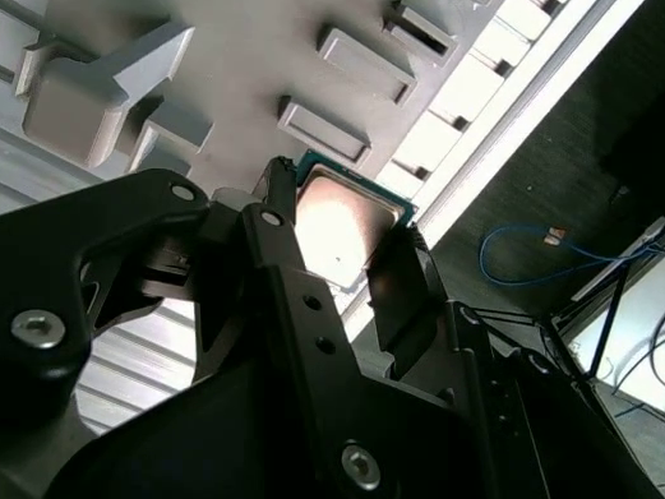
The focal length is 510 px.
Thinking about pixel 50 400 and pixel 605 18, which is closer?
pixel 50 400

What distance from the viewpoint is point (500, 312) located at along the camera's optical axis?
146.6cm

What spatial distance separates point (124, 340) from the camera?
1.343 feet

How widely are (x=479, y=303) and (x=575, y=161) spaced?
46.3 cm

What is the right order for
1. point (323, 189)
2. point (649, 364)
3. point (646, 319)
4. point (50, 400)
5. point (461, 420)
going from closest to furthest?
point (50, 400), point (461, 420), point (323, 189), point (646, 319), point (649, 364)

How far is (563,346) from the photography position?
4.121 feet

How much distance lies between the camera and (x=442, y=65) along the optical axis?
27.7 centimetres

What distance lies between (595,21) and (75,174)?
13.23 inches

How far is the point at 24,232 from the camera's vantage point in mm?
75

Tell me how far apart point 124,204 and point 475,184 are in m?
0.29

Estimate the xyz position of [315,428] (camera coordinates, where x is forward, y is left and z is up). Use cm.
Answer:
(6.5, 0.2, -2.3)

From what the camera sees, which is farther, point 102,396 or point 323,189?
point 102,396

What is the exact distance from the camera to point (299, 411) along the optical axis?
6.8 centimetres

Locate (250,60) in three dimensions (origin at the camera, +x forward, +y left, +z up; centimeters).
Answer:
(29.2, 4.8, 11.0)

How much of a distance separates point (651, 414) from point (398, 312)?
6.440 ft

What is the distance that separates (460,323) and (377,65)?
0.683 ft

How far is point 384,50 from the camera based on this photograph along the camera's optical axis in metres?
0.29

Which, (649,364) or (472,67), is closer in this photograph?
(472,67)

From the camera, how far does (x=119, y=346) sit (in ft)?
1.35

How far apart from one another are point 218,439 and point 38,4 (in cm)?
31.1

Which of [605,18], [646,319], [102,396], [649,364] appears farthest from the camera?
[649,364]

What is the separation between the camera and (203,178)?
33.0 cm

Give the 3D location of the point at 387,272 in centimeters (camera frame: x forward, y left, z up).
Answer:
(15.1, -1.6, -0.7)
